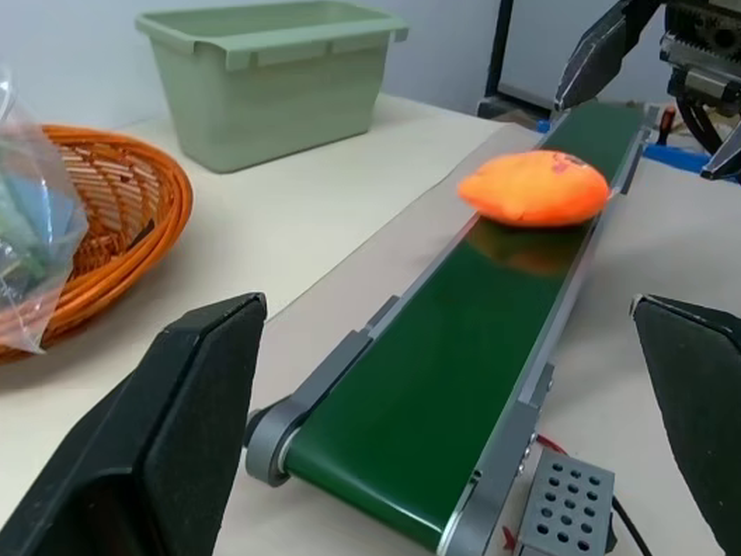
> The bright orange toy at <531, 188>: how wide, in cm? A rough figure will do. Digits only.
6
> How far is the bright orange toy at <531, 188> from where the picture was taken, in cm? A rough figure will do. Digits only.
38
